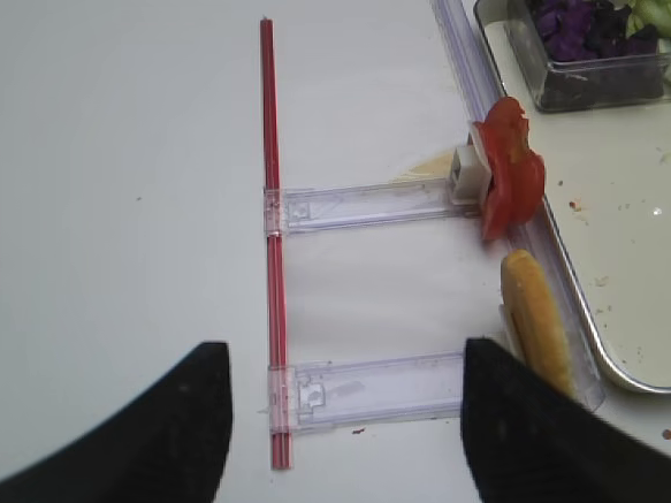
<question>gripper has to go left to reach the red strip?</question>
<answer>Yep</answer>
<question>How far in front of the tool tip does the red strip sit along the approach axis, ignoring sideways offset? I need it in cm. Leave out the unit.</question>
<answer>23.5</answer>
